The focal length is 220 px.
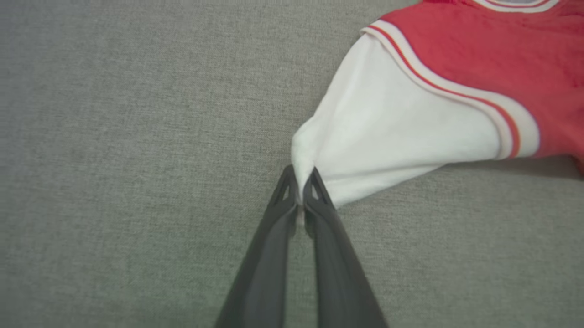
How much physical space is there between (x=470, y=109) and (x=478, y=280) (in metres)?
0.10

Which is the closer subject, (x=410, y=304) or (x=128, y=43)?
(x=410, y=304)

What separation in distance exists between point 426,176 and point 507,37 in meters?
0.13

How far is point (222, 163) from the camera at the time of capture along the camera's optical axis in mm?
118

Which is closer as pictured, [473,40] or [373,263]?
[373,263]

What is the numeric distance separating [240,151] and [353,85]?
0.08 metres

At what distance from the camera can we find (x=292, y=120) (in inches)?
4.99

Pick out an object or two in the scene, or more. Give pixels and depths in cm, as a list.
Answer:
- garment (410, 123): 12.9 cm

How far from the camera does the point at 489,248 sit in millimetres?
119

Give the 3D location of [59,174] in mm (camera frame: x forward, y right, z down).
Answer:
(110, -120, 9)

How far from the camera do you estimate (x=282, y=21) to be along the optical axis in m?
0.15

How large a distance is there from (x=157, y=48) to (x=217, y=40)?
3.7cm

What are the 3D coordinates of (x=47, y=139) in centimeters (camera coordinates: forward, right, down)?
(11.4, -13.3, -0.9)

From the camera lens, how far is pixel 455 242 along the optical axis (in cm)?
11.8

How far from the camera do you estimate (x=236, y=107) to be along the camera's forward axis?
4.98 inches

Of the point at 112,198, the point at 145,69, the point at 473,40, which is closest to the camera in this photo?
the point at 112,198

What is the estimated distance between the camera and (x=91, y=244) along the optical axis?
10.4 cm

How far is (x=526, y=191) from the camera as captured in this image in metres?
0.13
